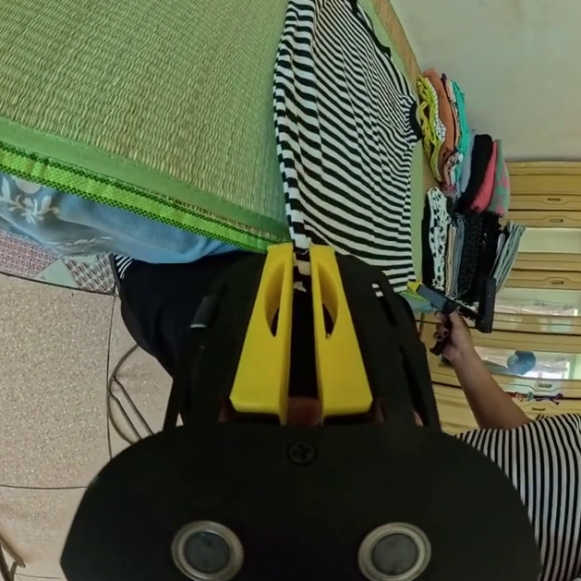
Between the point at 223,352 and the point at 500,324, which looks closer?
the point at 223,352

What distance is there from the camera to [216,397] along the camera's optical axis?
6.7 centimetres

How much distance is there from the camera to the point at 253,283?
0.099 m

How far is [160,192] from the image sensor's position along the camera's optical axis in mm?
134

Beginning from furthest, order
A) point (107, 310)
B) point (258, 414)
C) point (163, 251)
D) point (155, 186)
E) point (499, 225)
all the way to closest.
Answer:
point (499, 225)
point (107, 310)
point (163, 251)
point (155, 186)
point (258, 414)

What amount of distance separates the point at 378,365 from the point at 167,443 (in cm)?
6.0

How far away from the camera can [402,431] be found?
54 mm

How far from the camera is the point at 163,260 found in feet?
0.819

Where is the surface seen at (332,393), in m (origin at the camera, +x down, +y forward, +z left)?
(0.028, 0.068, -0.011)

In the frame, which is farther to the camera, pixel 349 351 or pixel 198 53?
pixel 198 53

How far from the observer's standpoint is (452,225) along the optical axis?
3.043ft

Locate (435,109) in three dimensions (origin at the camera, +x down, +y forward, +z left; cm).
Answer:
(-58.6, 63.6, -48.0)

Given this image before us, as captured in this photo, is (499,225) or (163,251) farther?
(499,225)

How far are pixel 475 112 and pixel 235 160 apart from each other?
51.58 inches

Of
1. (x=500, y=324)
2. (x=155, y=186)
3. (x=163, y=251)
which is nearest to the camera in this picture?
(x=155, y=186)

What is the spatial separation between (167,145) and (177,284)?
5.47 inches

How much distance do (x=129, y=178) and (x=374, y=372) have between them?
0.488 ft

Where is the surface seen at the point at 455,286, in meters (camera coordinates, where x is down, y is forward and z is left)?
(0.001, 0.912, -0.658)

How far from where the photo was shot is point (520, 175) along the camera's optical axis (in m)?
1.017

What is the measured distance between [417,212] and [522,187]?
1.058 meters

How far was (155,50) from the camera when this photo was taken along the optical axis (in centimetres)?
10.9

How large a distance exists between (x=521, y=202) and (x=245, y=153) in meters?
1.576

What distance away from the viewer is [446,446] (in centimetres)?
4.9
